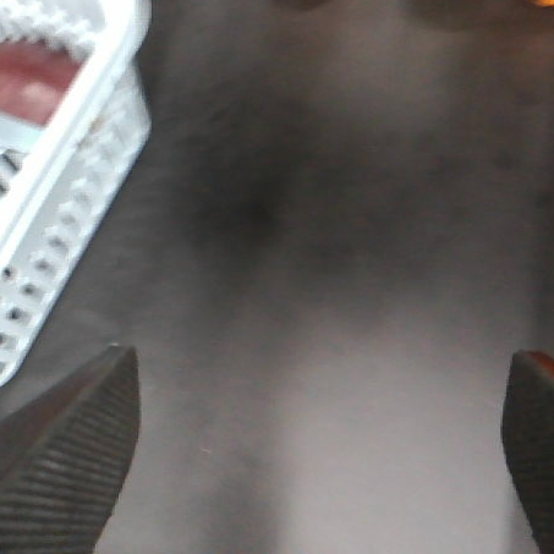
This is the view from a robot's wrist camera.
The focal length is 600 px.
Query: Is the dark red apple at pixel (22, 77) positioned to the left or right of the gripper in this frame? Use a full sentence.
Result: With respect to the fingers, the dark red apple at pixel (22, 77) is located on the left.
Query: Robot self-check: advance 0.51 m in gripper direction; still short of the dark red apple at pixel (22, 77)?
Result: No.
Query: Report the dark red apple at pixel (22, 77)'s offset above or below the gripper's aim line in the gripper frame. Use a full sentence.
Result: For the arm to point straight at the dark red apple at pixel (22, 77), its up/down shift in the gripper's own frame is 0.028 m up.
